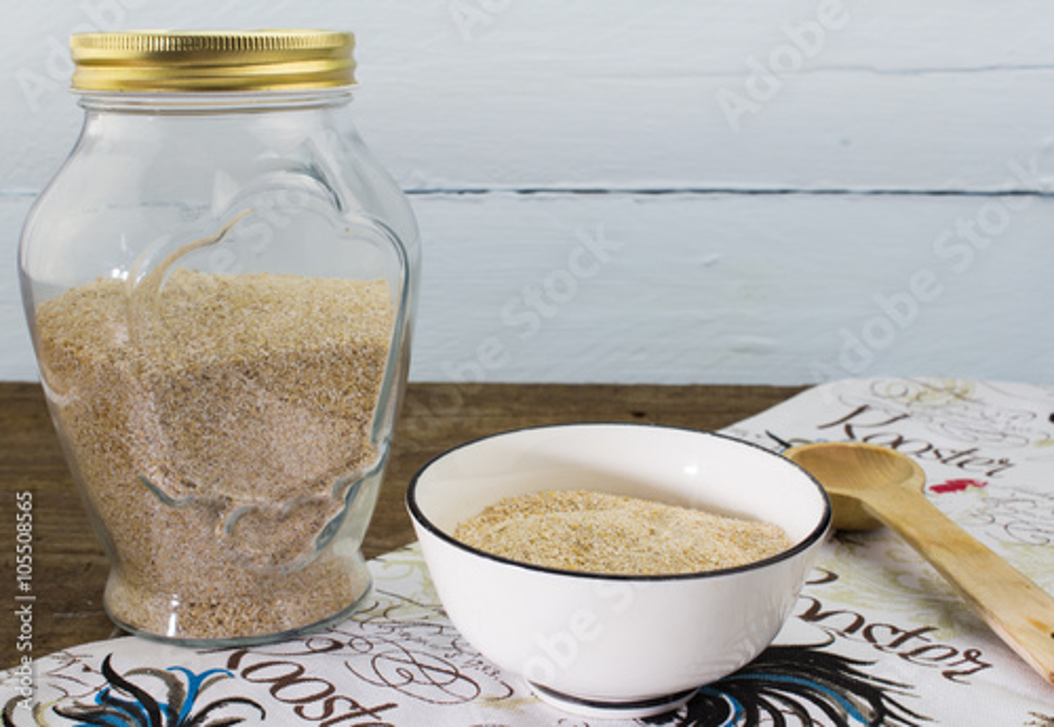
Query: the glass jar, width
Result: 11.7 cm
Query: Give the true size of the gold metal jar lid along its longest axis.
Result: 8.2 cm
Query: will need to grip the white ceramic bowl, how wide is it
Result: 10.7 cm
Query: Tell me how far into the scene the gold metal jar lid sits, measured from the camera.
Result: 51.3 cm
Query: Let me know the depth of the white ceramic bowl.
Result: 47.0 cm
